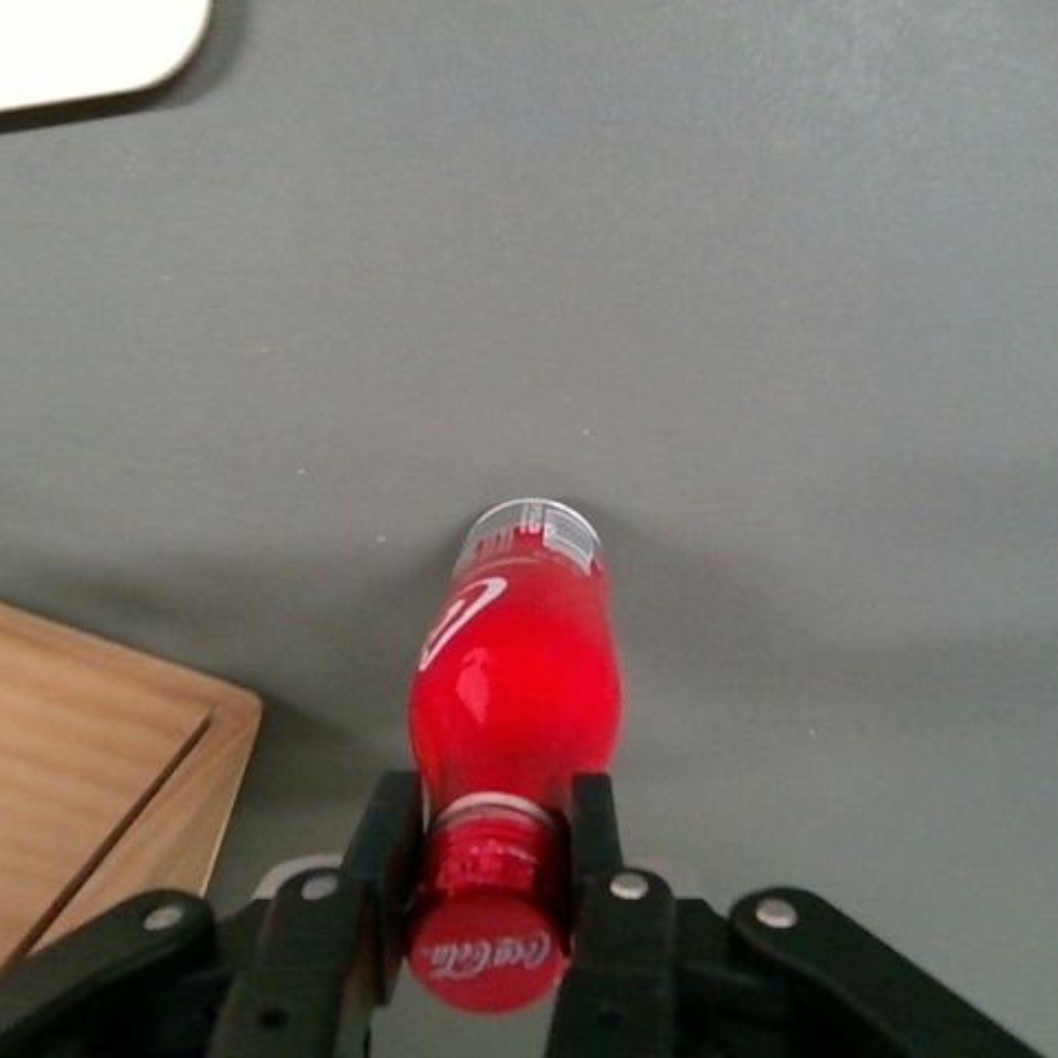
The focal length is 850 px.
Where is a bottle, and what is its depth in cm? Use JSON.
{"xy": [514, 693], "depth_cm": 18.1}
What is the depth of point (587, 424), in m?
0.31
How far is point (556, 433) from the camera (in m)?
0.31
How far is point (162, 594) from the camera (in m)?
0.33
